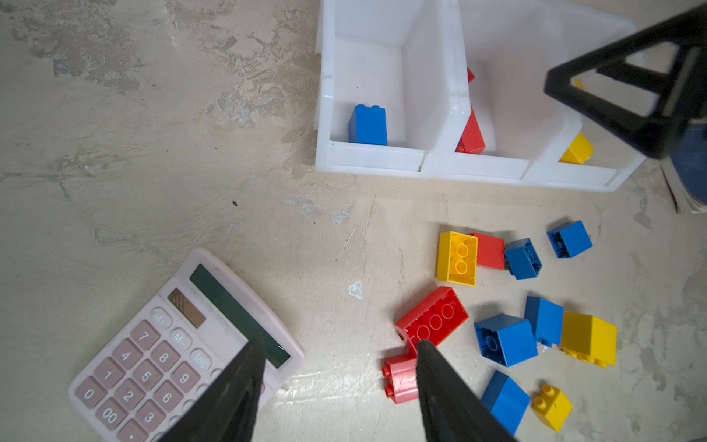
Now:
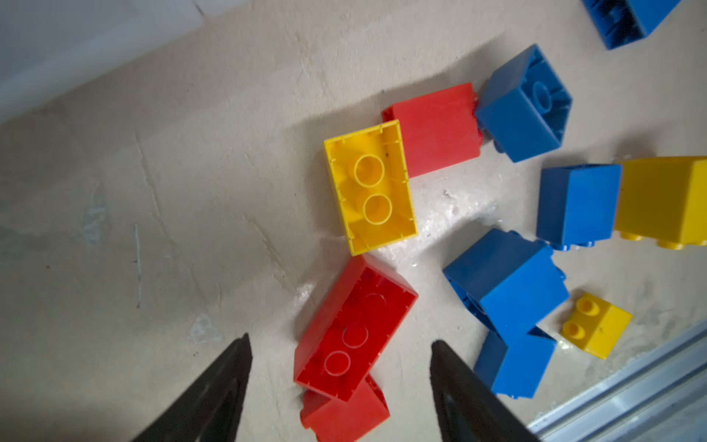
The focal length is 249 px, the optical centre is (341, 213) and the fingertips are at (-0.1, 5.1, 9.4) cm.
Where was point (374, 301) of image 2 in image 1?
[448, 309]
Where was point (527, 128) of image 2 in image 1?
[524, 264]
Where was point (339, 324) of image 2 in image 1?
[430, 311]
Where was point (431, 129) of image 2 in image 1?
[486, 249]
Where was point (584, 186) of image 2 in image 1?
[546, 307]
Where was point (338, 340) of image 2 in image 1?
[427, 320]
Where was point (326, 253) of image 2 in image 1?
[423, 282]
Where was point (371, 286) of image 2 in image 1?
[449, 300]
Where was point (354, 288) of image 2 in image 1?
[442, 296]
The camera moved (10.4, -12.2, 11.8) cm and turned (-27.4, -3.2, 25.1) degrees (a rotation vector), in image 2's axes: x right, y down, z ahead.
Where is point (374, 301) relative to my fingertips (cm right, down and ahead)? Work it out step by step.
In image 1: (448, 309)
Lens distortion: small
With the camera's turn undone = (448, 309) rotated by (27.4, 3.2, -25.1) degrees = (467, 133)
Disparity in y = 133 - 301 = -168 px
Pixels from centre = 133 - 213 = -80 px
Depth = (focal length * move down - pixels from centre * move ahead) / disparity = (249 * (-12.2) - (-80) * 11.8) / (-168) = (-3037.8 - (-944)) / (-168) = -2093.8 / (-168) = 12.5 cm
Right of the camera ≈ 1.7 cm
Down from the camera ≈ 4.2 cm
From the fingertips = (right, down, depth) - fingertips = (1.7, 4.2, 12.5) - (-0.1, 5.1, 9.4) = (1.8, -0.9, 3.1) cm
Would the fingertips close on that exact spot? no
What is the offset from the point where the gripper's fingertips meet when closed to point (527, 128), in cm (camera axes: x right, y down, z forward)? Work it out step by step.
In image 1: (524, 264)
Lens distortion: small, but non-square pixels can throw off triangulation
Depth ≈ 10.4 cm
Right of the camera ≈ 7.9 cm
Down from the camera ≈ -3.3 cm
From the fingertips = (right, down, depth) - fingertips = (7.9, -3.3, 10.4) - (-0.1, 5.1, 9.4) = (8.0, -8.4, 1.0) cm
Would the fingertips close on that exact spot? no
